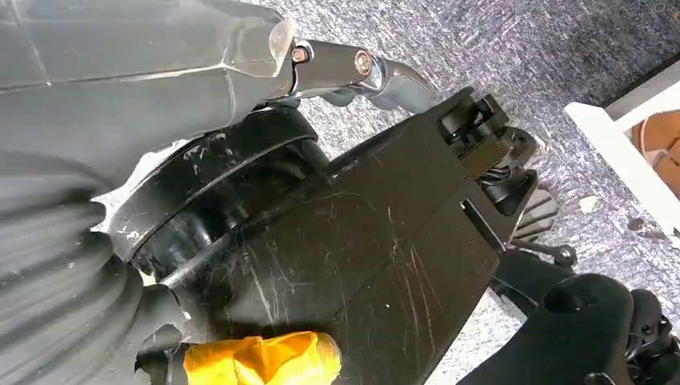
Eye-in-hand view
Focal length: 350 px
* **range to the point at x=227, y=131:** 14.3 centimeters
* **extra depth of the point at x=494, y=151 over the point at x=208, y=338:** 7.8 centimeters
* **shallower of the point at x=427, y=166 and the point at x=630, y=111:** the point at x=427, y=166
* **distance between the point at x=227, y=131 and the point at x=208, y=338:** 8.0 centimeters
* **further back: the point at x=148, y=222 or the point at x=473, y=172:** the point at x=473, y=172
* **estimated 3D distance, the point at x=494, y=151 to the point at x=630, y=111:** 27.5 centimeters
